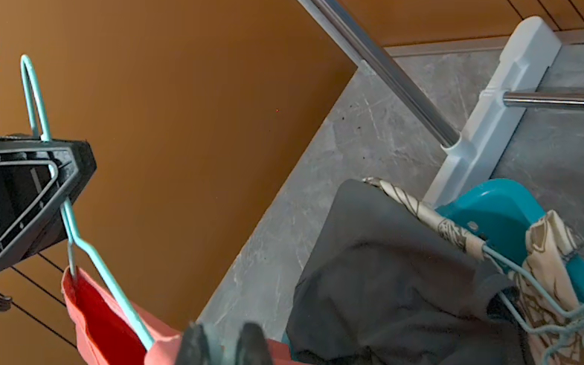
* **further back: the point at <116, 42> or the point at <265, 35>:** The point at <265, 35>.
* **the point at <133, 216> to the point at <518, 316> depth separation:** 42.8cm.
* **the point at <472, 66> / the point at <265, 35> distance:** 35.7cm.
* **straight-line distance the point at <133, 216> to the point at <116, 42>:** 27.2cm.
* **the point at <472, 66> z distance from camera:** 75.0cm.
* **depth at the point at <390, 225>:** 47.9cm.
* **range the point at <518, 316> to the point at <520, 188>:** 9.7cm.
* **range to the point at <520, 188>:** 44.8cm.
